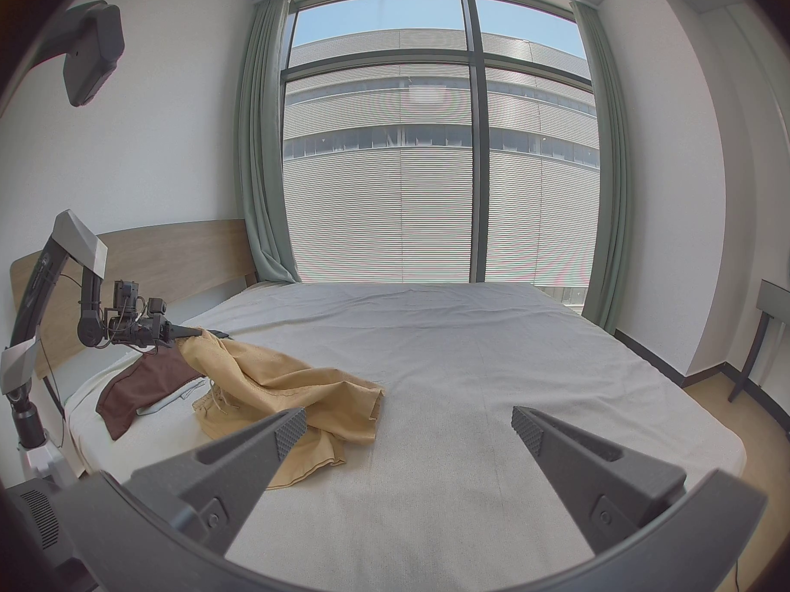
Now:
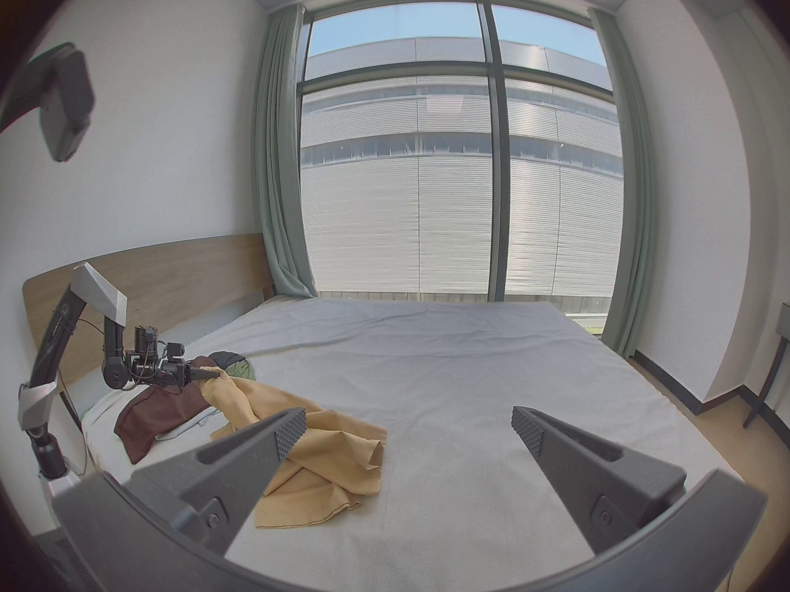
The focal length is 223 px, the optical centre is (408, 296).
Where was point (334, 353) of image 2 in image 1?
[318, 328]
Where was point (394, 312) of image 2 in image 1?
[377, 294]
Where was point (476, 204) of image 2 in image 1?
[458, 196]
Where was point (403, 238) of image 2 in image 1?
[386, 225]
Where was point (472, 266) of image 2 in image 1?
[453, 257]
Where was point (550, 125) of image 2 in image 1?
[532, 118]
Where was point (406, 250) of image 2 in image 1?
[388, 237]
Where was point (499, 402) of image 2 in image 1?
[482, 364]
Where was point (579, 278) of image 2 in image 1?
[556, 264]
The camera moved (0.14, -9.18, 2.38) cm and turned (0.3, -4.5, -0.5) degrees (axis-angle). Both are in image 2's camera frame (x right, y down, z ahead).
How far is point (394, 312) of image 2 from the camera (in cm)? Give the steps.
Same point in image 1: (377, 294)
Lens distortion: small
Without the rotation = (377, 294) rotated by (-0.3, 4.5, 0.5) degrees = (395, 295)
Parallax in y = 295 − 312 = -17 px
Pixels from centre = 295 − 296 = -1 px
Depth = (focal length × move down − pixels from centre × move ahead) / parallax = (223 × (-9.18) − (-1) × 2.38) / (-17) = (-2047.14 − (-2.38)) / (-17) = -2044.76 / (-17) = 120.3 cm
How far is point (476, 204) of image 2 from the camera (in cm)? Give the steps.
Same point in image 1: (458, 196)
Lens distortion: small
Without the rotation = (458, 196) rotated by (-0.3, 4.5, 0.5) degrees = (478, 196)
Parallax in y = 196 − 204 = -8 px, too small to triangulate
Estimated depth ≈ 138.1 cm
